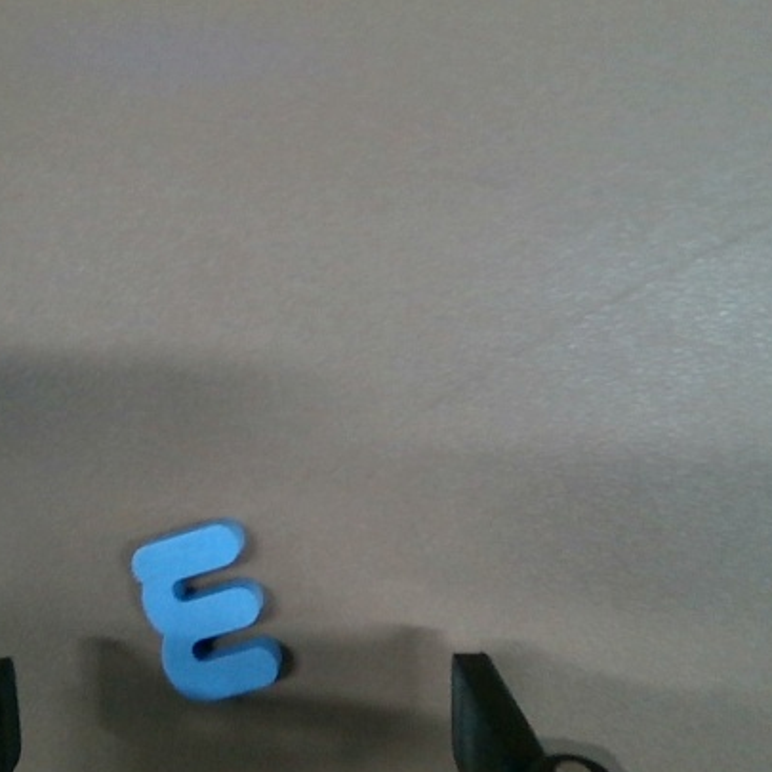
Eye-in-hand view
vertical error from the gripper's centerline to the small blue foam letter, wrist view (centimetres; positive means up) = +1.2
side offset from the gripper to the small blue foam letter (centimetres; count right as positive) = -1.0
